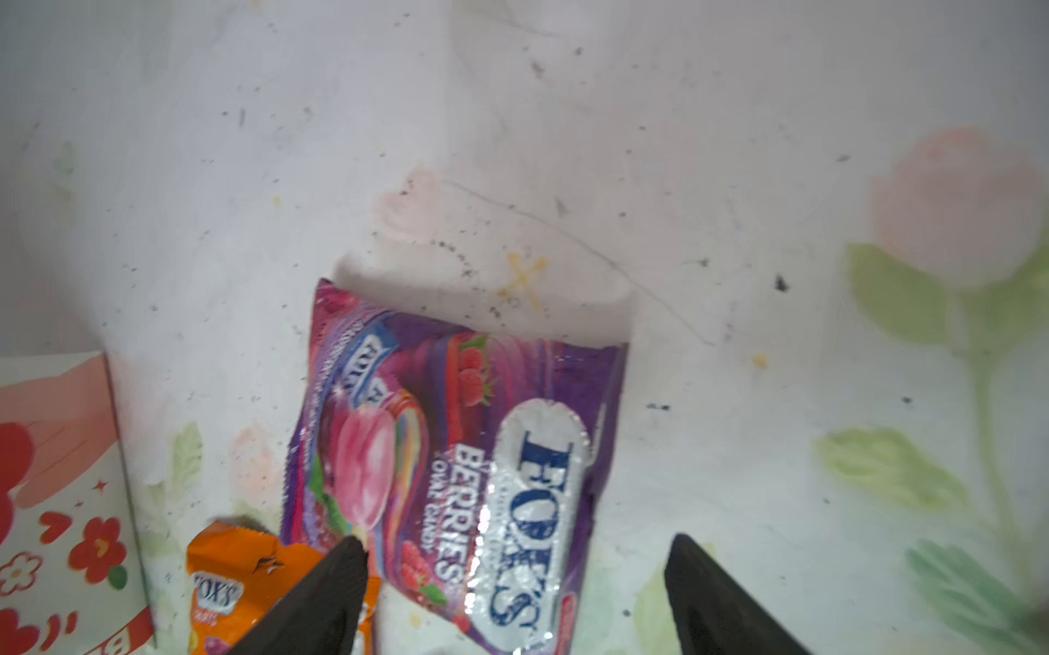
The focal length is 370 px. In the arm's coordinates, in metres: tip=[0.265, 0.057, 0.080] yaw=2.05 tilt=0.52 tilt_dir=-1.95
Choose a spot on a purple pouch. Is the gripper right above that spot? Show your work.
Purple pouch: at (453, 442)
Spot straight below the gripper: (549, 486)
Error right in the picture: about -0.036 m
Error up in the picture: about 0.012 m
Picture right, in the arm's axes = (cos(yaw), sin(yaw)) = (cos(2.05), sin(2.05)) = (-0.461, 0.887)
Picture up, in the arm's axes = (-sin(yaw), cos(yaw)) = (-0.887, -0.461)
Move = error right * picture right + error up * picture up = -0.036 * (-0.461, 0.887) + 0.012 * (-0.887, -0.461) = (0.006, -0.037) m
Goal = tip + move = (0.265, 0.057) + (0.006, -0.037) = (0.271, 0.020) m
Distance to move = sqrt(0.006^2 + (-0.037)^2) = 0.037 m
Lined up (within 0.02 m)? 0.037 >= 0.02, so no
